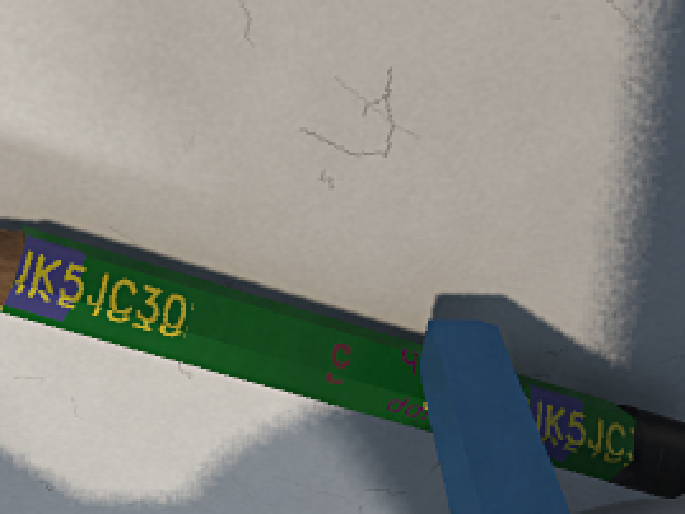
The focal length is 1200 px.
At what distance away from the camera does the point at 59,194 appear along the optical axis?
12.7cm

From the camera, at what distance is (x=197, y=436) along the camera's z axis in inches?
6.30

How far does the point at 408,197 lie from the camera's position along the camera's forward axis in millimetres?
133

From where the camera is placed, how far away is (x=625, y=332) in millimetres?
153

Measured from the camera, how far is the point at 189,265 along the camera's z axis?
137 millimetres

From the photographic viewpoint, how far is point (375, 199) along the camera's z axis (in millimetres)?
133

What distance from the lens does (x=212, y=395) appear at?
154 millimetres

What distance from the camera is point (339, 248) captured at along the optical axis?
0.137m

